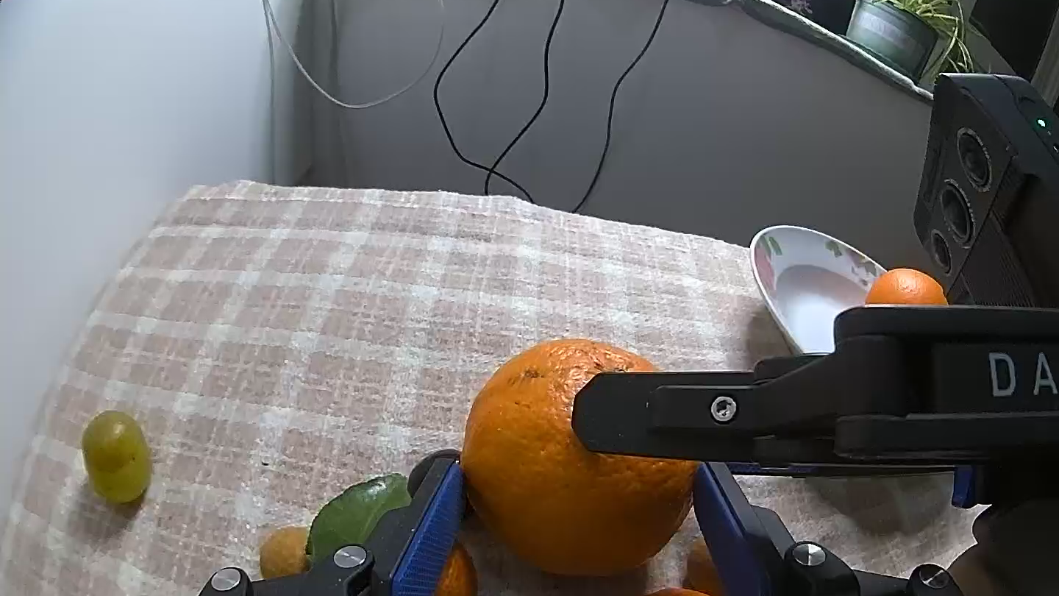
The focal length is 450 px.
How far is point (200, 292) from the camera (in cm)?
16.9
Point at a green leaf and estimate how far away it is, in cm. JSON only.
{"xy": [353, 512], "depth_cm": 10.0}
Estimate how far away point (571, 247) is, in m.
0.26
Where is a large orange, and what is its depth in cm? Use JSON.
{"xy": [570, 509], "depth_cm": 10.5}
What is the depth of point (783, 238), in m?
0.27
